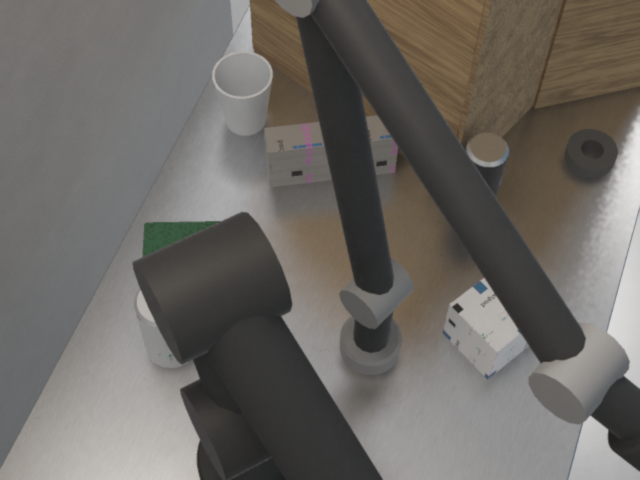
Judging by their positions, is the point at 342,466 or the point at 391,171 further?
the point at 391,171

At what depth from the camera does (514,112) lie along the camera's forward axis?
1536mm

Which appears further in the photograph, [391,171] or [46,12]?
[391,171]

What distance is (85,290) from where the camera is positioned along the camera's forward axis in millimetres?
1700

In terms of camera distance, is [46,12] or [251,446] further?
[46,12]

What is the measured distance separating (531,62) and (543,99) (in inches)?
4.90

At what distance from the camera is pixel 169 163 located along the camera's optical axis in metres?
1.533

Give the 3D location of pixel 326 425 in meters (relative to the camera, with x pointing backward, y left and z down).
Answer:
(-1.060, -0.006, 0.177)

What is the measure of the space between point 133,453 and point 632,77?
866 mm

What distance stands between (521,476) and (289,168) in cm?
49.7

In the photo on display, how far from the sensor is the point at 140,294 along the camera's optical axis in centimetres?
129.1

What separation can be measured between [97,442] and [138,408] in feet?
0.206

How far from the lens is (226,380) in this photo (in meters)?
1.053

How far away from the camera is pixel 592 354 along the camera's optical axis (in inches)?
35.84

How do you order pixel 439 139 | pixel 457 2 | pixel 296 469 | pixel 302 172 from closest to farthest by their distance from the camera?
pixel 439 139, pixel 296 469, pixel 457 2, pixel 302 172

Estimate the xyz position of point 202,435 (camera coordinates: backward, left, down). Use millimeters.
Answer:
(-1154, 122, 203)

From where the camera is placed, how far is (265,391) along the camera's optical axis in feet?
3.412

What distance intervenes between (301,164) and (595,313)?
0.428 meters

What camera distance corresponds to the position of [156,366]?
4.519 ft

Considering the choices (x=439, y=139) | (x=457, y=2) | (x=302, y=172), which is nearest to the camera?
(x=439, y=139)

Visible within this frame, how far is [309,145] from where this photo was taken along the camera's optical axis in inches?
57.03

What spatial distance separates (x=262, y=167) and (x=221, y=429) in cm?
51.5

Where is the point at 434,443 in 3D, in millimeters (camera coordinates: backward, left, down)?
(-1331, -137, 244)
